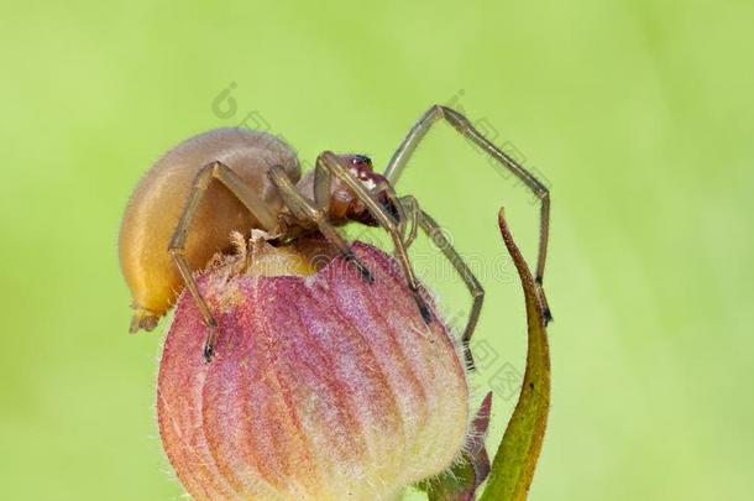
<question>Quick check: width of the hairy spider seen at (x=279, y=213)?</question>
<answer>0.4 in</answer>
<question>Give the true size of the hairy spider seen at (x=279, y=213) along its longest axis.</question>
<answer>About 0.8 in.</answer>
